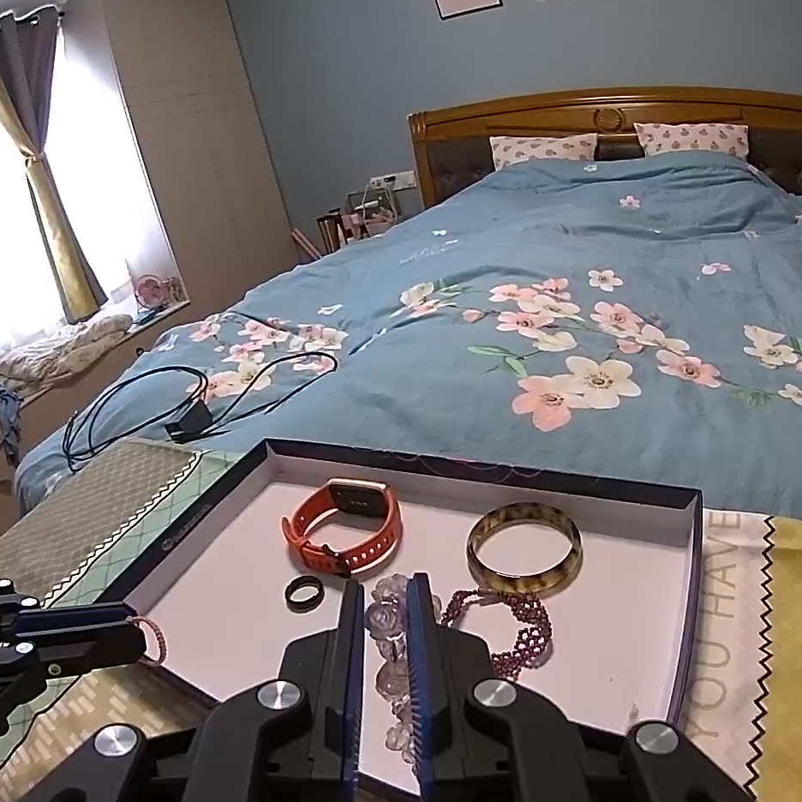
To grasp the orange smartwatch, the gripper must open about 7 centimetres.
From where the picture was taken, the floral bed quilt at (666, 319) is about 68 centimetres away.
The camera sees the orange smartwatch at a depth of 33 centimetres.
